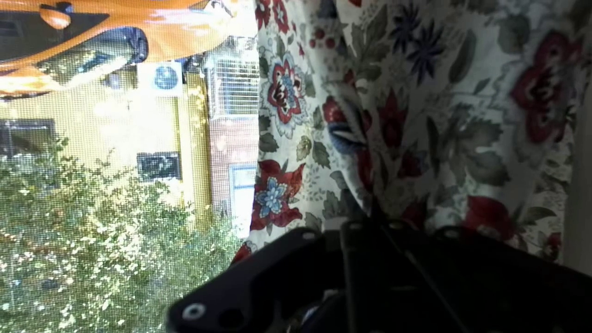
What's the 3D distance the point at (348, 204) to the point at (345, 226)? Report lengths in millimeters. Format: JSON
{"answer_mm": 30}
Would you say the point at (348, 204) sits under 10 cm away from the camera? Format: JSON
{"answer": false}
